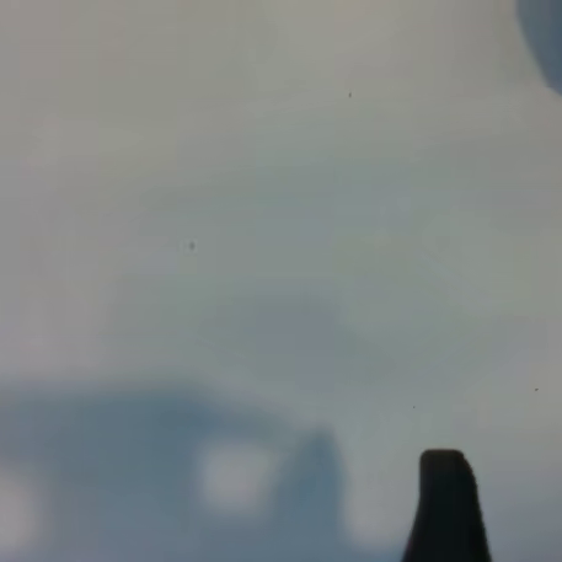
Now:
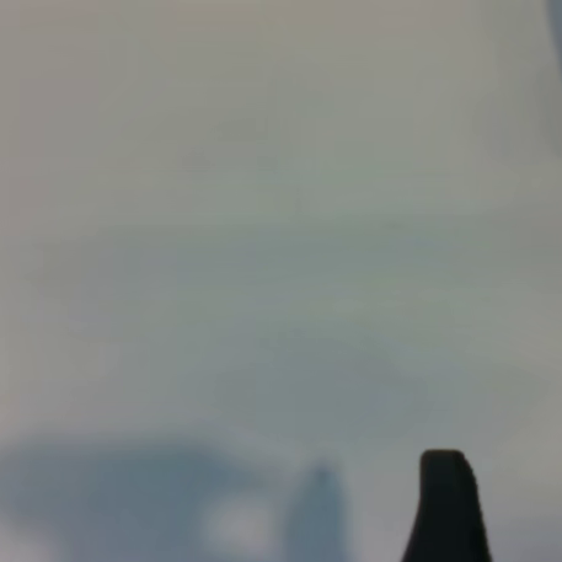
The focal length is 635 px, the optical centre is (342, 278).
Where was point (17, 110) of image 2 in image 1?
out of view
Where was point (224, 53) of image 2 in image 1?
out of view
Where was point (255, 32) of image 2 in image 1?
out of view
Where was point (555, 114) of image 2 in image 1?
[503, 37]
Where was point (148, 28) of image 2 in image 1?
out of view
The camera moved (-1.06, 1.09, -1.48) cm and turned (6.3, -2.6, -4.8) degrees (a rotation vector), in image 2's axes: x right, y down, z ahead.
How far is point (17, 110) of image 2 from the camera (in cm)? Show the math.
Match in image 1: out of view, so can't triangulate
Depth ≈ 36.8 cm
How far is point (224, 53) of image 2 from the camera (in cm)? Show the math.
Match in image 1: out of view, so can't triangulate
Depth ≈ 39.9 cm
